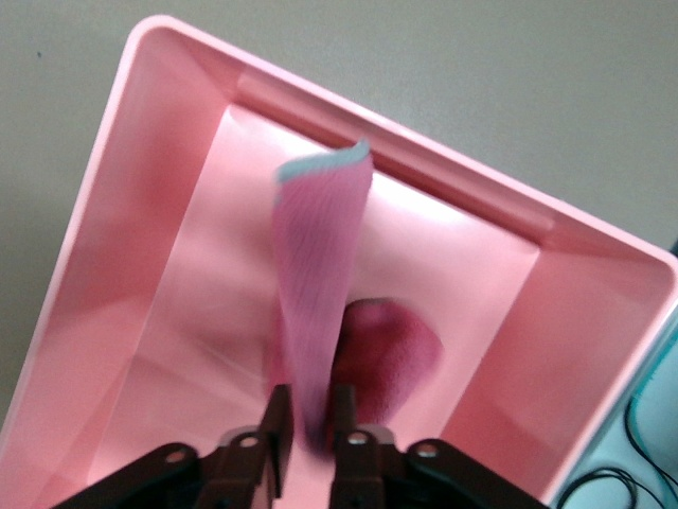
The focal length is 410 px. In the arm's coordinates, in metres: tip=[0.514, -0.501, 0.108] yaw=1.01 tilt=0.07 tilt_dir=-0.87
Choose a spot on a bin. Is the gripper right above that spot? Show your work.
Bin: at (116, 244)
Spot straight below the gripper: (314, 405)
Offset right in the image: about -0.098 m
Offset up in the image: about 0.059 m
Image right, in the arm's axes = (cos(yaw), sin(yaw)) = (cos(1.01), sin(1.01)) = (0.532, 0.847)
Image up, in the arm's axes = (-sin(yaw), cos(yaw)) = (-0.847, 0.532)
Move = offset right * image right + offset up * image up = -0.098 * (0.532, 0.847) + 0.059 * (-0.847, 0.532) = (-0.102, -0.052) m
New position = tip + move = (0.514, -0.501) + (-0.102, -0.052) = (0.412, -0.553) m
Distance to move = sqrt((-0.102)^2 + (-0.052)^2) = 0.114 m
Lined up (within 0.02 m)? 0.114 >= 0.02, so no
